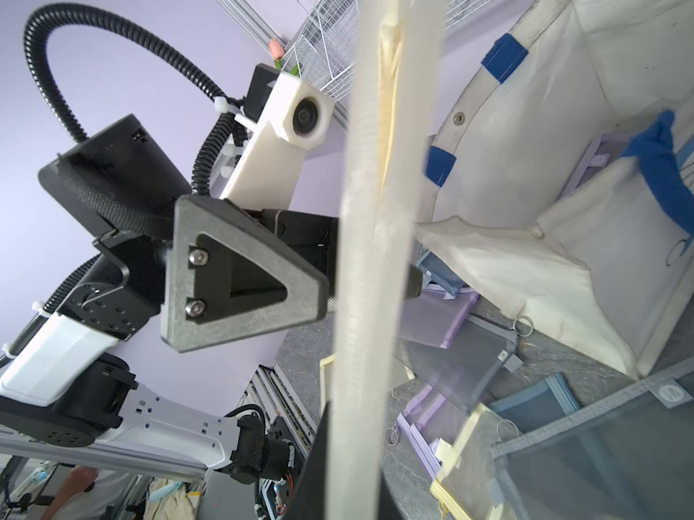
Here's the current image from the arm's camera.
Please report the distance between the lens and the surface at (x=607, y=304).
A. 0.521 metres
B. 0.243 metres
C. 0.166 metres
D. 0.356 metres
B

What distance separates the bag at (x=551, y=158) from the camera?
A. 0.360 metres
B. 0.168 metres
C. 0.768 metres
A

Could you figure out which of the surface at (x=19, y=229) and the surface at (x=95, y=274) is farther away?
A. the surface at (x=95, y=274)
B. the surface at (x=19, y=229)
B

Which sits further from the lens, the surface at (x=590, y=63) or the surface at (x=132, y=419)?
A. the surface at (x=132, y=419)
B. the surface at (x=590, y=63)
A

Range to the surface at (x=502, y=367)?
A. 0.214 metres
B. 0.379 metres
B

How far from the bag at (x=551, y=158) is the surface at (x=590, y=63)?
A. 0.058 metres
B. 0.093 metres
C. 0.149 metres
B

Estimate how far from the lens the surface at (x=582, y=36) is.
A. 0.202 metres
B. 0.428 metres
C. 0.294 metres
C

